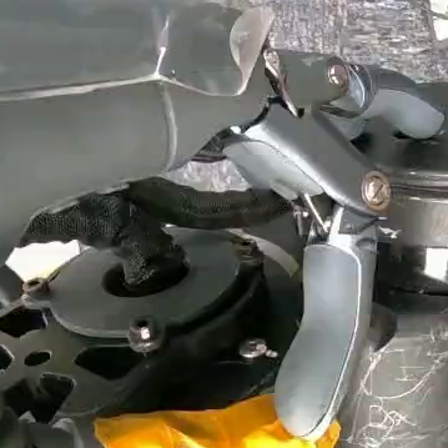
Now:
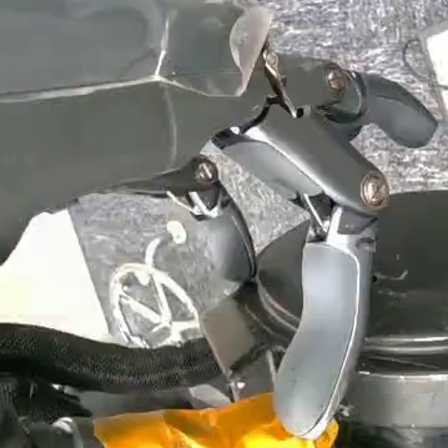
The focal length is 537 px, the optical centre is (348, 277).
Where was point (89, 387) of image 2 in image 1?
[169, 217]
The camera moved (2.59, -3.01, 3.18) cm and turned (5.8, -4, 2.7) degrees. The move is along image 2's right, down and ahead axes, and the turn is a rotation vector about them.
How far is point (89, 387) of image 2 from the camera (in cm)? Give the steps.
Match in image 1: (169, 217)
Lens distortion: small
Without the rotation = (169, 217) rotated by (-5.8, 4, -2.7) degrees = (209, 280)
Disparity in x = 209 − 89 = 120 px
Pixels from centre = 209 − 348 = -139 px
Depth = (focal length × move right − pixels from centre × move ahead) / disparity = (537 × 2.59 − (-139) × 3.18) / 120 = (1390.83 − (-442.02)) / 120 = 1832.85 / 120 = 15.3 cm
